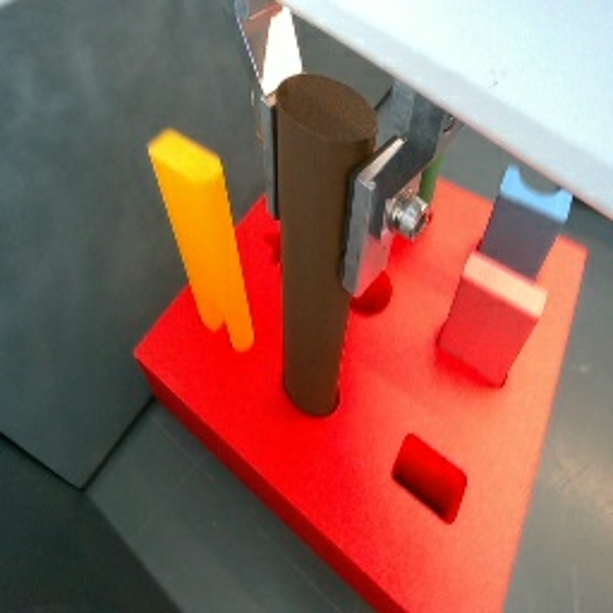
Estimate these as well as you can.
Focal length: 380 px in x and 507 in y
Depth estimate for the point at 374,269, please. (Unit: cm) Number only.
13.4
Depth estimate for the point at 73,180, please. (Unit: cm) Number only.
25.4
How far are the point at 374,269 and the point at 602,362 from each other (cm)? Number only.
25.5
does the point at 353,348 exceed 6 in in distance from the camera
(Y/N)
Y
